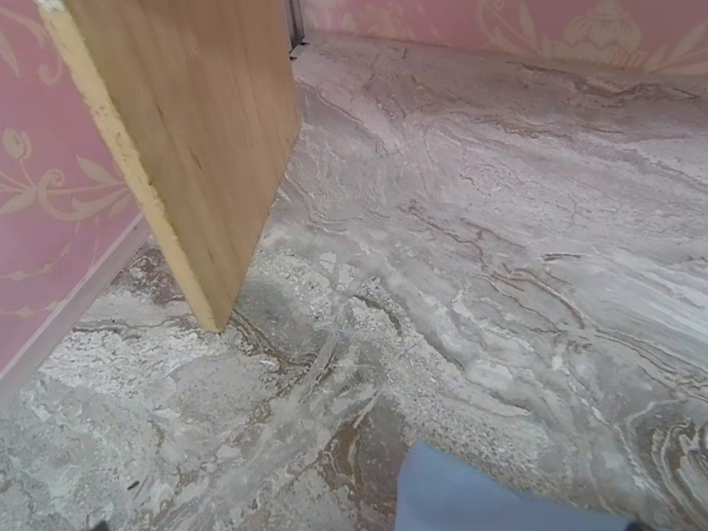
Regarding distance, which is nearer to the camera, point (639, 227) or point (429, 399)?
point (429, 399)

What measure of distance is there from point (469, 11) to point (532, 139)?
0.167m

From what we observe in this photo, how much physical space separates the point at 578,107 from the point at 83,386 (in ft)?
1.315

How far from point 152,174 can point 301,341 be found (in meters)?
0.124

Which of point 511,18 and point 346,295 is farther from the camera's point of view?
point 511,18

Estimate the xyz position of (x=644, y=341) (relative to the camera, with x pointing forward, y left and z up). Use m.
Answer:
(0.283, -0.159, -0.039)

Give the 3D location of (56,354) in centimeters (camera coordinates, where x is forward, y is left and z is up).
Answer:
(31.6, 17.8, -4.9)

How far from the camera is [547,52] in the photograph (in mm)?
489

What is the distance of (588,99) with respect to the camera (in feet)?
1.392

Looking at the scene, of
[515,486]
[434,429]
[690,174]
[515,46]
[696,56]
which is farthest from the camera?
[515,46]

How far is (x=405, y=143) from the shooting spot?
1.348 ft

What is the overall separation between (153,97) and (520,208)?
0.792ft

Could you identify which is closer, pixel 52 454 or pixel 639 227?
pixel 52 454

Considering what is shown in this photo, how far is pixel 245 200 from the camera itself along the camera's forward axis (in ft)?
1.091

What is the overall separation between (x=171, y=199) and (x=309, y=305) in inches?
4.30

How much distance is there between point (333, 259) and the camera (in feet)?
1.123

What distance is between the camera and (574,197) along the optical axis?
356mm

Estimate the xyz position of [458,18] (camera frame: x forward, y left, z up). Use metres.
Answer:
(0.501, -0.102, 0.225)

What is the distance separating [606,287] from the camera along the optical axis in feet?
1.008

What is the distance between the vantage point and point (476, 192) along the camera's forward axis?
0.368 meters

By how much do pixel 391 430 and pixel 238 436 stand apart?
8.0 centimetres

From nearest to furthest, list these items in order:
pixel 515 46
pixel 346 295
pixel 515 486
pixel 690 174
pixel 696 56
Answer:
pixel 515 486 < pixel 346 295 < pixel 690 174 < pixel 696 56 < pixel 515 46

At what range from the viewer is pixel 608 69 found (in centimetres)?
44.7
